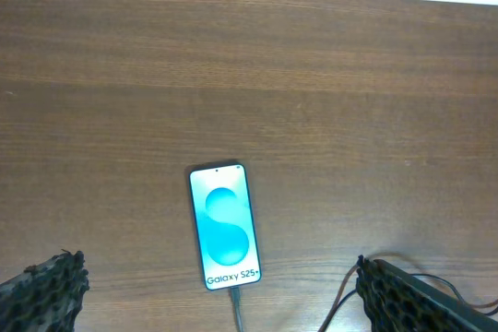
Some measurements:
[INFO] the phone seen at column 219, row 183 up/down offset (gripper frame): 12.1 cm down
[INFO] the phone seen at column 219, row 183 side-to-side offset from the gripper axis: 1.2 cm left
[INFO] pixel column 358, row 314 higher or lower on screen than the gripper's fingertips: lower
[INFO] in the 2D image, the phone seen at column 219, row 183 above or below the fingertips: above
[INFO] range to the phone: 39.3 cm
